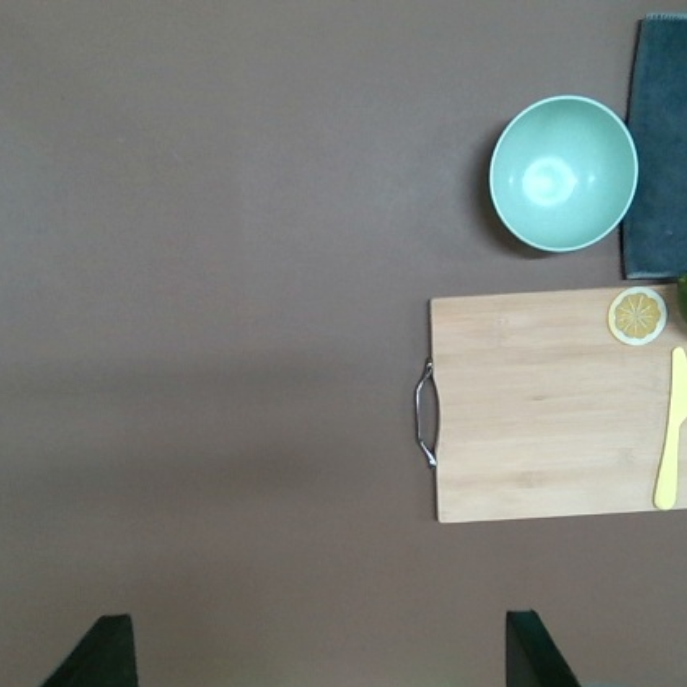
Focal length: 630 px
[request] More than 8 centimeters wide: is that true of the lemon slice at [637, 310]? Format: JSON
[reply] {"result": false}
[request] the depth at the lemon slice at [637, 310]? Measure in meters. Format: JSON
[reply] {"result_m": 0.624}
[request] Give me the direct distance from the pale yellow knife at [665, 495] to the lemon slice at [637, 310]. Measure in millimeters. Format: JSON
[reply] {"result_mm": 200}
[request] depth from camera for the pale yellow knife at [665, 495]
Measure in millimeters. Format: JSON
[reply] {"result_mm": 662}
